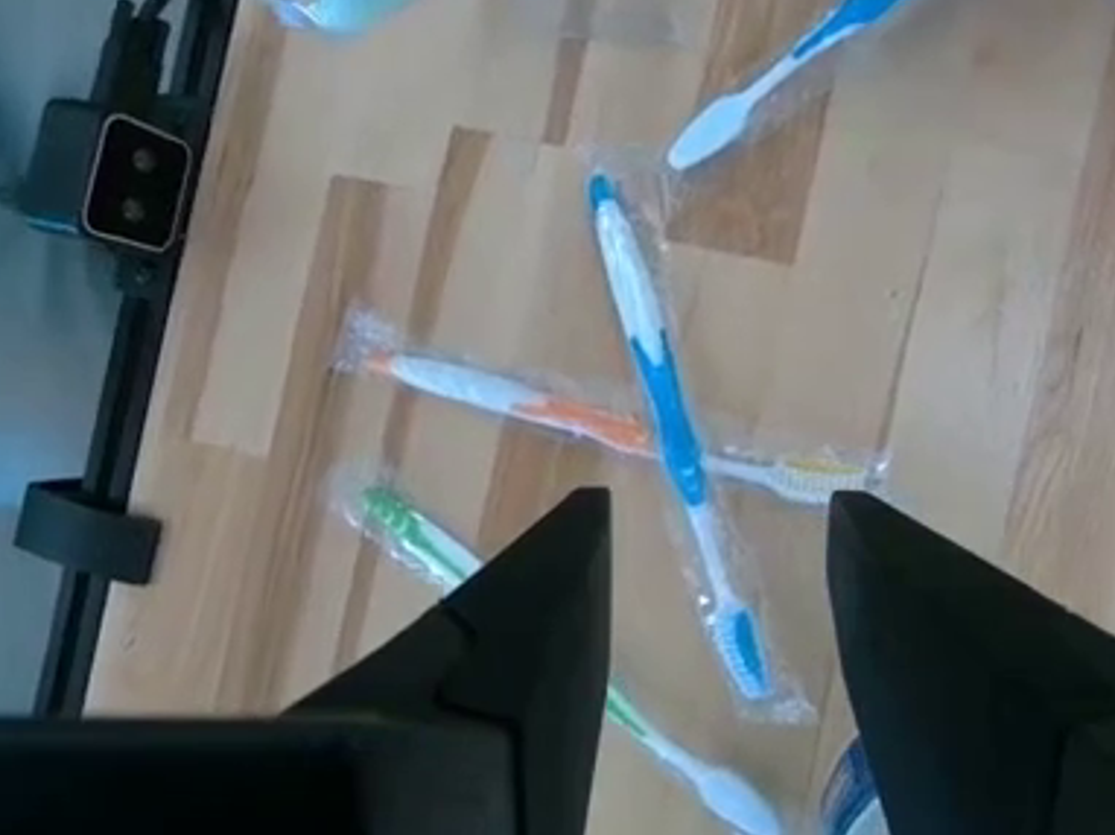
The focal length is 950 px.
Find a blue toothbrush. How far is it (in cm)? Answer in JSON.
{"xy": [626, 272], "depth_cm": 32.8}
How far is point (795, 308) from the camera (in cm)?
33.1
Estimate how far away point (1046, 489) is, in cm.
31.5
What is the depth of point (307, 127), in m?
0.36
